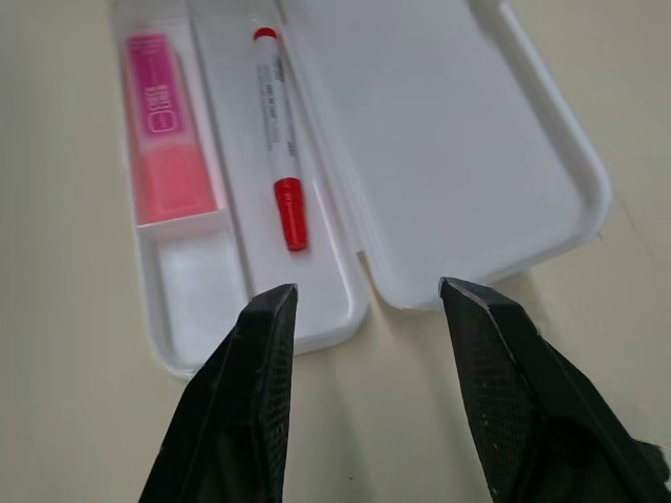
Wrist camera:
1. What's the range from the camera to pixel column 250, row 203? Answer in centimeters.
19.4
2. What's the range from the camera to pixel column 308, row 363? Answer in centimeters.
17.1
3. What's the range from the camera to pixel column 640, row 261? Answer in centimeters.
21.7
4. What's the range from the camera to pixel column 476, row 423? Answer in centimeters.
8.5
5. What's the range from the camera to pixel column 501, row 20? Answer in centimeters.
15.0
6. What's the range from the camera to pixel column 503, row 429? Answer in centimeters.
7.0
